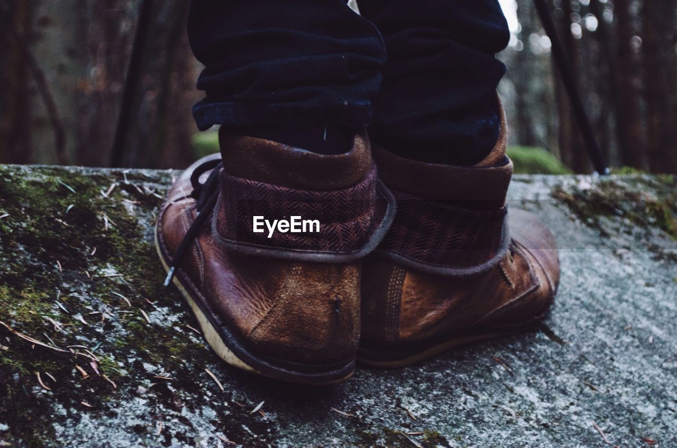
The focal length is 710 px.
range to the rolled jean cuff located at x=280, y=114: 478 mm
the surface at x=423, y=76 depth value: 559 mm
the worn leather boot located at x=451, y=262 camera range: 561 mm
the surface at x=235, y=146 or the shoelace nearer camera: The surface at x=235, y=146
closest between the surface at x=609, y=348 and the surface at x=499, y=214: The surface at x=499, y=214
